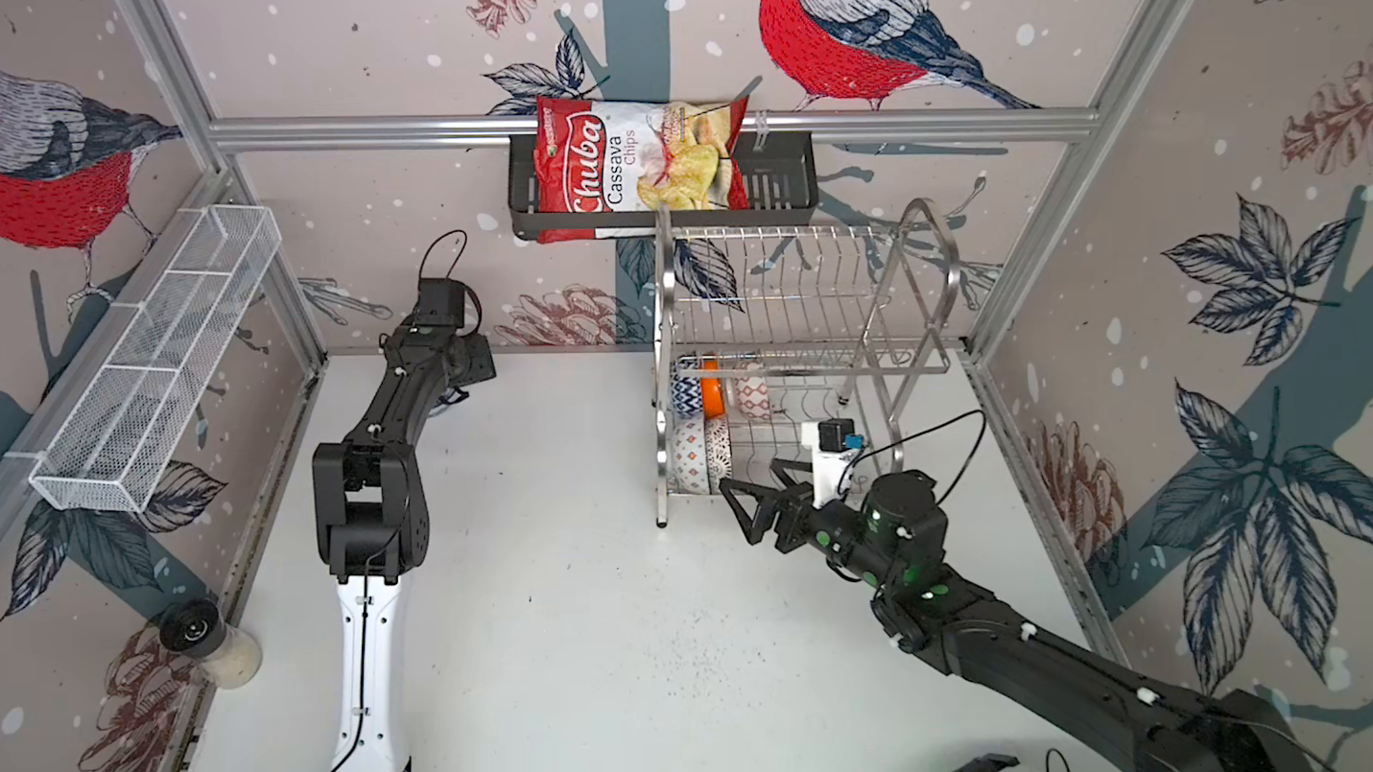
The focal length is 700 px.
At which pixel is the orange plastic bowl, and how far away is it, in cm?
(714, 402), 101.3 cm
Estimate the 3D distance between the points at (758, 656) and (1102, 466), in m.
0.556
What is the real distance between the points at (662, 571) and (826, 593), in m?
0.221
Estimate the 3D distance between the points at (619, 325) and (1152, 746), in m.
0.963
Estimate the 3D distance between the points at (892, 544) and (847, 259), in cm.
64.0
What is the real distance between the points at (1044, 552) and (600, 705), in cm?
66.2
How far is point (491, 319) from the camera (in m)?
1.262
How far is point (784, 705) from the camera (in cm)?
85.5
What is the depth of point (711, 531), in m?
0.997
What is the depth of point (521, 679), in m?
0.874
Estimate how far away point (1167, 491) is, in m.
0.859
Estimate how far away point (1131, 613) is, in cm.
92.3
